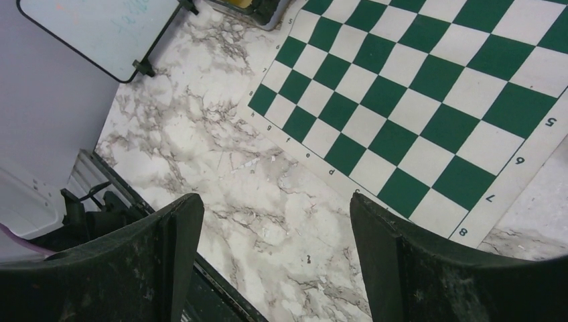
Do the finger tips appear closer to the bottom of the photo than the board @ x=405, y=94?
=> Yes.
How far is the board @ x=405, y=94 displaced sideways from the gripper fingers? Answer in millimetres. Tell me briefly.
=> About 129 millimetres to the right.
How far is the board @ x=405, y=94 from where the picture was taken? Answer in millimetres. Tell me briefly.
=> The depth is 299 millimetres.
